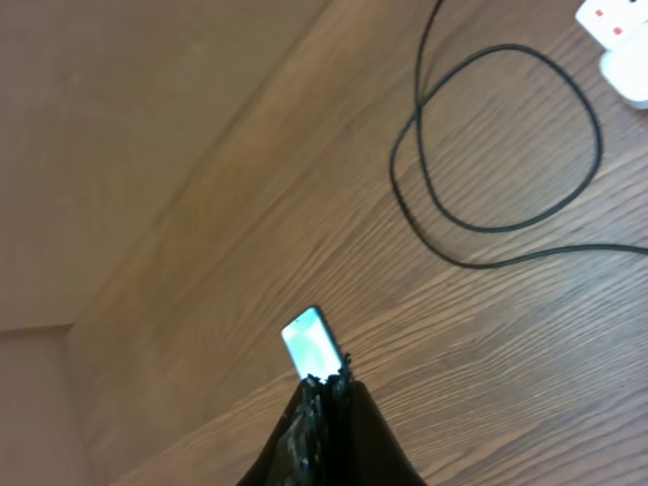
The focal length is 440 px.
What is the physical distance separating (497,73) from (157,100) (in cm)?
43.6

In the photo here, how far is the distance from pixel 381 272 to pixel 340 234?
0.246ft

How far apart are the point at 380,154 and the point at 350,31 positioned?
0.166 metres

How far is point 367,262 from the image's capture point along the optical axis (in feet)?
1.699

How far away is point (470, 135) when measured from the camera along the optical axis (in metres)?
0.437

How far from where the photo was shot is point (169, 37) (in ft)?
1.730

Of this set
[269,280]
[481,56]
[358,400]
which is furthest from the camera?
[269,280]

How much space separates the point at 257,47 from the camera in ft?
1.928

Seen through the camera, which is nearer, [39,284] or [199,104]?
[199,104]

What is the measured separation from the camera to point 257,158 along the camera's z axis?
25.58 inches

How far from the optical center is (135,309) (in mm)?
879

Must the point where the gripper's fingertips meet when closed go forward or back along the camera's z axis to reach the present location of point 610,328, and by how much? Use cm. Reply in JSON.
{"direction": "forward", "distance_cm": 26.0}

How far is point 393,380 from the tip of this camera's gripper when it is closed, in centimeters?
42.1

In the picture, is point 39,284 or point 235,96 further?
point 39,284

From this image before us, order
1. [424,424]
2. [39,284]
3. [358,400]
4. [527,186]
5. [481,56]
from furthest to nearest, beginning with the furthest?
[39,284]
[424,424]
[481,56]
[527,186]
[358,400]

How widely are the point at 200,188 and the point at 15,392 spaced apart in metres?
0.682

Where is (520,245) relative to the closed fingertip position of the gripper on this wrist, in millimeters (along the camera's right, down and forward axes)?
(181, -33, 309)

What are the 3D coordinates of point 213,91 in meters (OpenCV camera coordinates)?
(-0.155, -0.215, 0.623)

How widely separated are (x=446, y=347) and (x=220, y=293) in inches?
15.17

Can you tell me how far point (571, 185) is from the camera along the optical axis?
376mm

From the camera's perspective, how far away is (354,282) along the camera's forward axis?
0.529 m

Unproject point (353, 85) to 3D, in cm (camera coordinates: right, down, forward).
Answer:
(3.6, -19.3, 53.6)

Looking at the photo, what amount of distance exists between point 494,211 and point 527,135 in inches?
2.99

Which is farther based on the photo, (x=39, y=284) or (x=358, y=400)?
(x=39, y=284)

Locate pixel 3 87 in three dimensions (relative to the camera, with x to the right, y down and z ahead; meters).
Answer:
(-0.361, -0.176, 0.504)

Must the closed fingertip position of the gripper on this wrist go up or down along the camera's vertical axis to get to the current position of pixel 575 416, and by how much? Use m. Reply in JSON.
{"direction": "down", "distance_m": 0.117}

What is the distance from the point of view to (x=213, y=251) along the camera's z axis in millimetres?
716
